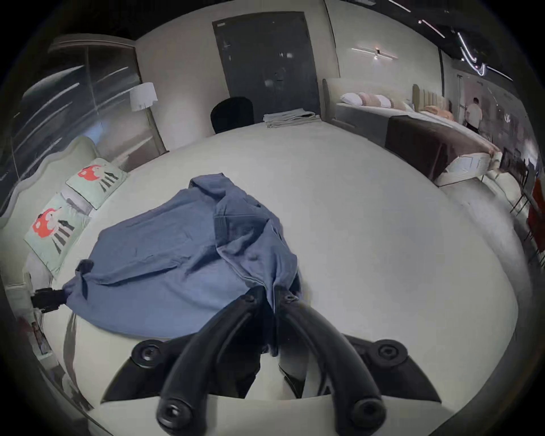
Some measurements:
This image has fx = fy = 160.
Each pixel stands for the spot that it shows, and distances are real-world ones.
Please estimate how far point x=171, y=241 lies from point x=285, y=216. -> It comes to 19.4cm.
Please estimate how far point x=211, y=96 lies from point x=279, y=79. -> It comes to 107.7cm.
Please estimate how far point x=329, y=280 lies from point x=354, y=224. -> It comes to 9.8cm.
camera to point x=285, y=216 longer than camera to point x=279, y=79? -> No.
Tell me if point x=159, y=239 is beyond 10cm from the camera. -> Yes.
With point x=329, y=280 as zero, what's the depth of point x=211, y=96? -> Roughly 173.4cm.
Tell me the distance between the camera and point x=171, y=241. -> Close to 23.2cm.
